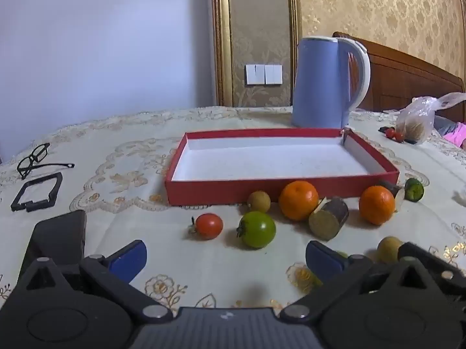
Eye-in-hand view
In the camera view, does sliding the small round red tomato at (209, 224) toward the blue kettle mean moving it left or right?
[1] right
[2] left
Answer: 1
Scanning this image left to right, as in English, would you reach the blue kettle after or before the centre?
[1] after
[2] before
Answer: 1
